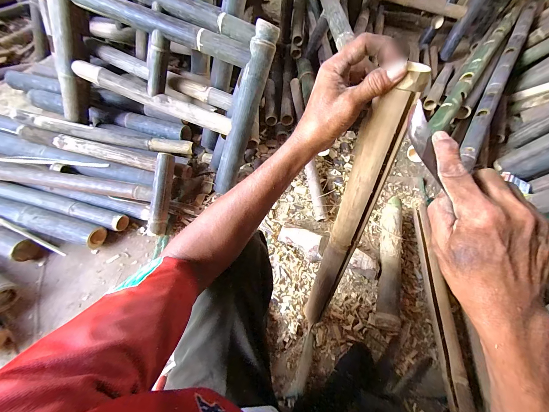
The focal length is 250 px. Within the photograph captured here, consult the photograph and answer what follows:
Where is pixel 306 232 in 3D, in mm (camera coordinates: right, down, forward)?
(106, 86, 800)

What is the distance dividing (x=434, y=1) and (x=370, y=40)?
5.343 ft

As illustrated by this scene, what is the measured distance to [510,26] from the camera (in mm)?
1262

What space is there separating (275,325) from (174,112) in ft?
2.462

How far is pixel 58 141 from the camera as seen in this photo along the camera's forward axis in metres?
0.861

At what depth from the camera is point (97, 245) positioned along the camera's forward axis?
776 millimetres

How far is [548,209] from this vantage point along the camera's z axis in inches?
28.42

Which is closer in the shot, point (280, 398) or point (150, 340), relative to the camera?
point (150, 340)

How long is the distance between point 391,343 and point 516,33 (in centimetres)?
168.3

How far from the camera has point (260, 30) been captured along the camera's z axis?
742mm

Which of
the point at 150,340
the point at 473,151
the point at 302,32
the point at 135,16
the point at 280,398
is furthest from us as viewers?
the point at 302,32

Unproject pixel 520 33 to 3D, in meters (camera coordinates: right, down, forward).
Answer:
(1.261, -0.883, 1.262)

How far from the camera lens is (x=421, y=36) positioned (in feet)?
4.979

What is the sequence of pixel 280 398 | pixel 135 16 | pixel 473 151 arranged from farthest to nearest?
pixel 473 151, pixel 135 16, pixel 280 398

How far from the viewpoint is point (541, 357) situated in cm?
19.9

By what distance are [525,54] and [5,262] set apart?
227.0 centimetres

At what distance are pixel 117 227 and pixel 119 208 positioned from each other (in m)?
0.065

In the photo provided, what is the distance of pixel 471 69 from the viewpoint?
1.114 metres

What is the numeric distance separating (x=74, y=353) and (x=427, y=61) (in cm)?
180.2

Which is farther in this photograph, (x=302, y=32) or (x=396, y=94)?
(x=302, y=32)

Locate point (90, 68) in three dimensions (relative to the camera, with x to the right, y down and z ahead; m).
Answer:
(-0.623, -0.463, 0.833)

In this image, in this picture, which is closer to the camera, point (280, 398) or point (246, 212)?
point (246, 212)

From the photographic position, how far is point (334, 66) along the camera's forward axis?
28.8cm
